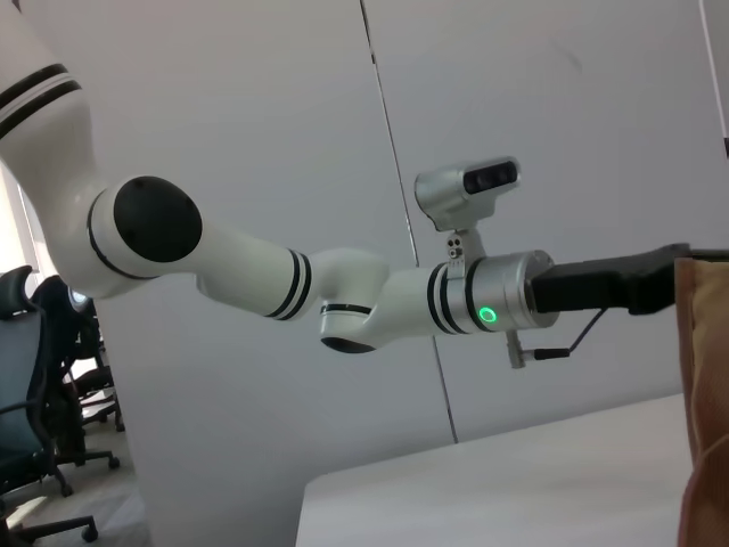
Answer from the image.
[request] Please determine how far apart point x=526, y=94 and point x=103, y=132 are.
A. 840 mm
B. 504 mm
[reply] B
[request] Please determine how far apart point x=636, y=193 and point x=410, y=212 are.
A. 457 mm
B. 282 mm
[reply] B
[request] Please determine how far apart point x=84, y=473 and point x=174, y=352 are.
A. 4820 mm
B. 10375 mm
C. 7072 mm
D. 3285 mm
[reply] D
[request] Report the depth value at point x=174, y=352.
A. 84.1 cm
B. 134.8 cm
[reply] A
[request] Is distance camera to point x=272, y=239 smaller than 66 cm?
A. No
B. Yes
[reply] A
